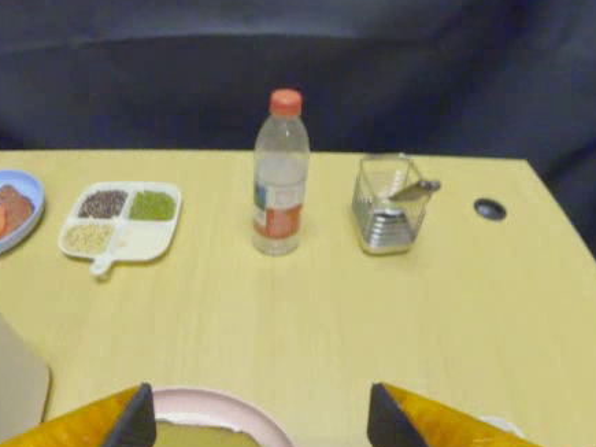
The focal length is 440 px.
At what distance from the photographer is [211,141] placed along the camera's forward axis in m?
0.845

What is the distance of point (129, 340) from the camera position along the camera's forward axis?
1.464ft

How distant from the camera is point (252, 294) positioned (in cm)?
51.5

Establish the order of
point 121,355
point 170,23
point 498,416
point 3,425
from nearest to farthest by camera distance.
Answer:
point 3,425 < point 498,416 < point 121,355 < point 170,23

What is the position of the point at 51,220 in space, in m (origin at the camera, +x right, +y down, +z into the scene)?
(-0.363, -0.001, 0.580)

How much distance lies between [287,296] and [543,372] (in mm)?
322

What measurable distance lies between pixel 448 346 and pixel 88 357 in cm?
39.5

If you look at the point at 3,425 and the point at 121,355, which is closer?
the point at 3,425

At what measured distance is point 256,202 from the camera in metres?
0.518

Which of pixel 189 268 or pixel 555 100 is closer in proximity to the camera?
pixel 189 268

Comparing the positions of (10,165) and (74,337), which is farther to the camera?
(10,165)

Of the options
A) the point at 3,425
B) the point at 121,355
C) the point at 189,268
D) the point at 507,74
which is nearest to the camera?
the point at 3,425

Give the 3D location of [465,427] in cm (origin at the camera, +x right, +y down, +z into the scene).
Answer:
(4.9, 6.8, 10.9)

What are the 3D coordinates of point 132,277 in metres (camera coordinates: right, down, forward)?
(-0.204, 0.079, 0.519)

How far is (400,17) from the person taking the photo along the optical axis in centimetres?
69.4

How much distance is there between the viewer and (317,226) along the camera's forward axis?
0.615 metres

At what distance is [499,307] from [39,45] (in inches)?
35.10

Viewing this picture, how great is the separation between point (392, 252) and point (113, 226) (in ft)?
1.236

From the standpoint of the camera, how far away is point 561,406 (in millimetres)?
376

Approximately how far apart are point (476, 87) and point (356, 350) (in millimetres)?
651

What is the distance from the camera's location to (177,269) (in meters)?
0.536

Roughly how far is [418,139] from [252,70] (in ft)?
1.235

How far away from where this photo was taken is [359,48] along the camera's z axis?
0.737 metres
